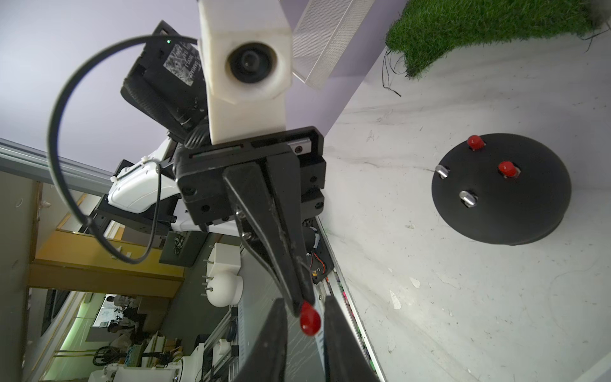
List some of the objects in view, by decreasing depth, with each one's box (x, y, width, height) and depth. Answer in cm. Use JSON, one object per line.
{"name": "green artificial grass mat", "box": [386, 0, 215, 77], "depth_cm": 41.7}
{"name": "small silver metal piece", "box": [459, 191, 18, 17], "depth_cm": 21.9}
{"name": "round black disc", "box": [432, 133, 139, 112], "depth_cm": 21.9}
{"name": "small silver metal piece", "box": [287, 138, 25, 17], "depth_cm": 15.9}

